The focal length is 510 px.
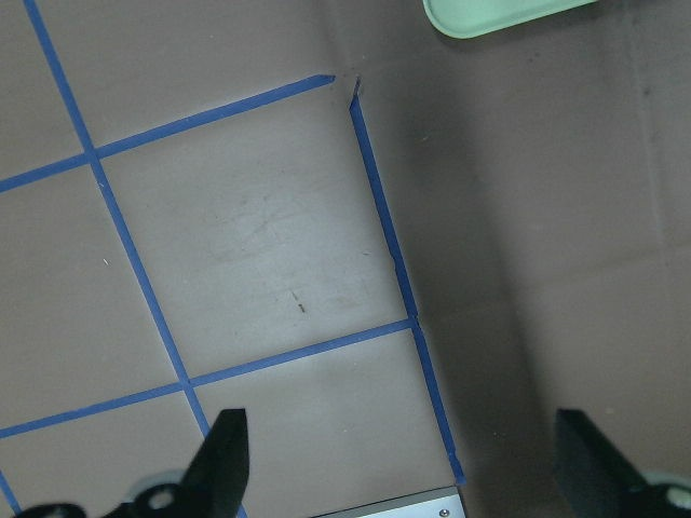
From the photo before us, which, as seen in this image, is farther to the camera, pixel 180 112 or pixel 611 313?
pixel 611 313

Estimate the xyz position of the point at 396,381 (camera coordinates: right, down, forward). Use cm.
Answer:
(4.3, 12.5, 51.2)

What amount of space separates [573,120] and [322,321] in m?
0.295

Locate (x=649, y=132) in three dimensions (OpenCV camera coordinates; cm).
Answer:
(26.1, -11.2, 44.4)

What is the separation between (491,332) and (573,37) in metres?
0.275

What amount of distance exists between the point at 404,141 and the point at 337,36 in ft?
0.349

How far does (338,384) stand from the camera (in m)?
0.515

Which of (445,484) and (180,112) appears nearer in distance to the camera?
(180,112)

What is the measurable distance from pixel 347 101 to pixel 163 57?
0.539ft

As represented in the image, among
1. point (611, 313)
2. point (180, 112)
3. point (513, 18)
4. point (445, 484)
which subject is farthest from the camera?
point (445, 484)

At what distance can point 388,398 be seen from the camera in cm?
51.7

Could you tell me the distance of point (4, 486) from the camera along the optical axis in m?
0.557

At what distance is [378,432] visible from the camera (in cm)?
52.7

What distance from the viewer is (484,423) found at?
52.1cm

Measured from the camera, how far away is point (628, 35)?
1.394ft

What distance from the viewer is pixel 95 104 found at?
0.450 m

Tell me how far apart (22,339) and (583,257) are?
0.562 metres

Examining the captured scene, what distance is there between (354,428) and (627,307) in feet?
0.975

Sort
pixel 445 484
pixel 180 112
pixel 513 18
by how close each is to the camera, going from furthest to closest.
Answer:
pixel 445 484
pixel 180 112
pixel 513 18

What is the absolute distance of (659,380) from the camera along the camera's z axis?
19.86 inches

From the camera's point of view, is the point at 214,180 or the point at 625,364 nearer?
the point at 214,180

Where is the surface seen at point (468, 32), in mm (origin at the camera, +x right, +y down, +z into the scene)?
(96, -191, 426)

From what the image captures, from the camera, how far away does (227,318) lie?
19.66 inches
